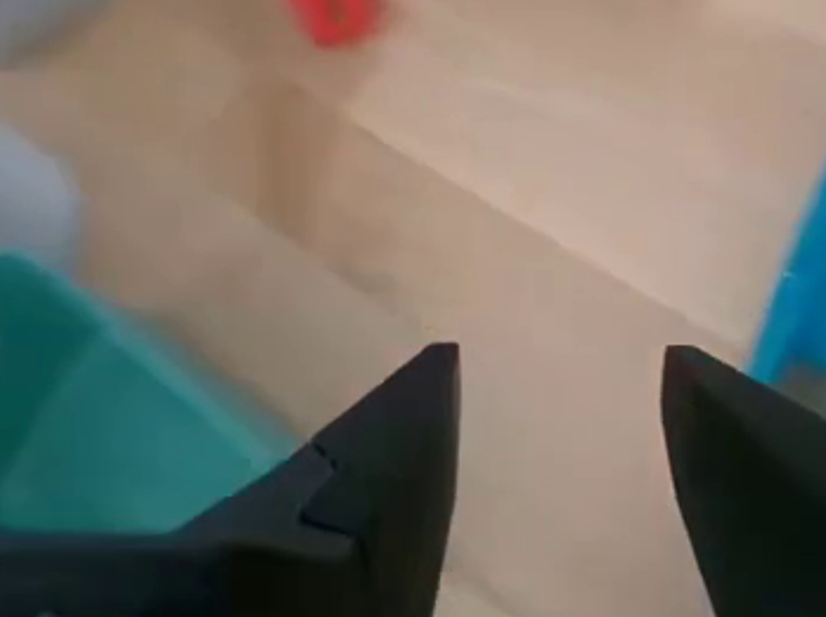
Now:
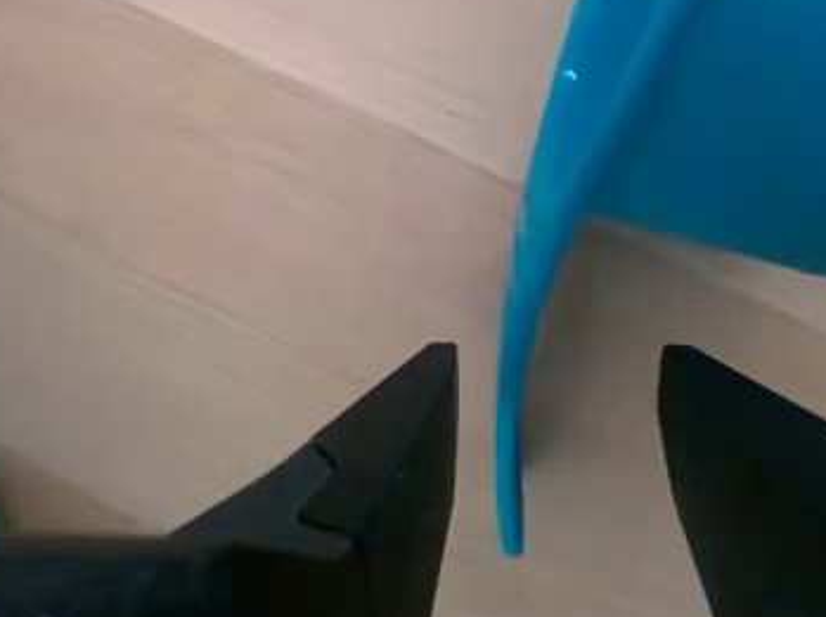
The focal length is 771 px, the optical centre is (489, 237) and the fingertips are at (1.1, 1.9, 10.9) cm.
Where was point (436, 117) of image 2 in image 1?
[700, 306]
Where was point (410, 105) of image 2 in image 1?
[684, 298]
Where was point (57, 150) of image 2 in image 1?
[444, 295]
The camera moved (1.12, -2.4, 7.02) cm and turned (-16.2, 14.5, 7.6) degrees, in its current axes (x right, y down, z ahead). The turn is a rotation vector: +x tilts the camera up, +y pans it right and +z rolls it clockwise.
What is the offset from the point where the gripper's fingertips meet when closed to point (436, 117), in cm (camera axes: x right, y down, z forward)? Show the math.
Match in image 1: (700, 306)
Lens distortion: small
Corrected for the turn = (700, 306) rotated by (16.2, -14.5, -7.6) degrees = (494, 71)
Parallax in x = 494 - 436 = 58 px
Pixels from centre = 494 - 489 = 5 px
Depth = (focal length * move right - pixels from centre * move ahead) / parallax = (771 * 1.12 - 5 * 7.02) / 58 = (863.52 - 35.1) / 58 = 828.42 / 58 = 14.3 cm
Right of the camera = (x - centre x) * depth / focal length = (436 - 489) * 14.3 / 771 = -1.0 cm
Down from the camera = (y - centre y) * depth / focal length = (117 - 237) * 14.3 / 771 = -2.2 cm
Offset = (right, down, depth) - fingertips = (-1.0, -2.2, 14.3) - (1.1, 1.9, 10.9) = (-2.1, -4.1, 3.4) cm
Between the fingers? no
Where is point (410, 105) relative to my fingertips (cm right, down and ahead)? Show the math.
Match in image 1: (684, 298)
Lens distortion: small
Corrected for the turn = (684, 298) rotated by (16.2, -14.5, -7.6) degrees = (478, 65)
Parallax in x = 478 - 410 = 68 px
Pixels from centre = 478 - 489 = -11 px
Depth = (focal length * move right - pixels from centre * move ahead) / parallax = (771 * 1.12 - (-11) * 7.02) / 68 = (863.52 - (-77.22)) / 68 = 940.74 / 68 = 13.8 cm
Right of the camera = (x - centre x) * depth / focal length = (410 - 489) * 13.8 / 771 = -1.4 cm
Down from the camera = (y - centre y) * depth / focal length = (105 - 237) * 13.8 / 771 = -2.4 cm
Offset = (right, down, depth) - fingertips = (-1.4, -2.4, 13.8) - (1.1, 1.9, 10.9) = (-2.5, -4.3, 2.9) cm
Between the fingers? no
